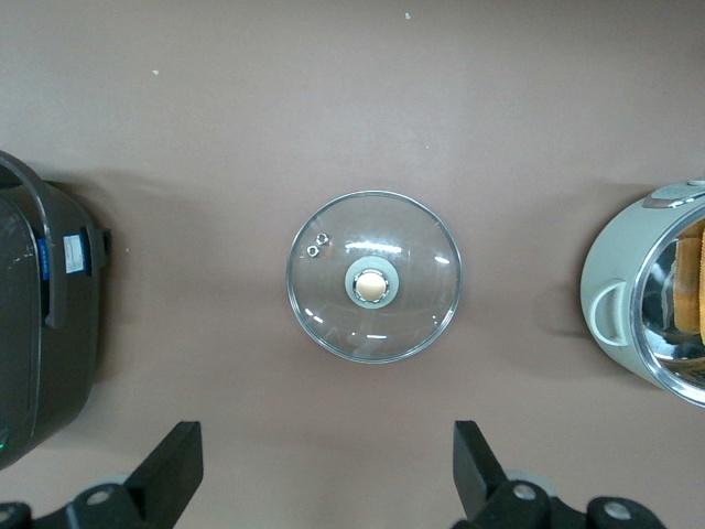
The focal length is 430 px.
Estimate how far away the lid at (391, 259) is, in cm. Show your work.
Physical size ≈ 23.7 cm
Opposite edges: (313, 338), (435, 216)
Apparent size = √((435 − 313)² + (338 − 216)²) = 173 px
Distance from the camera = focal length × physical size ÷ apparent size = 430 × 23.7 ÷ 173 = 58.9 cm
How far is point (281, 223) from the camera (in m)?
0.584
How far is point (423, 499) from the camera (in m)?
0.634
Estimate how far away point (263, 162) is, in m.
0.573
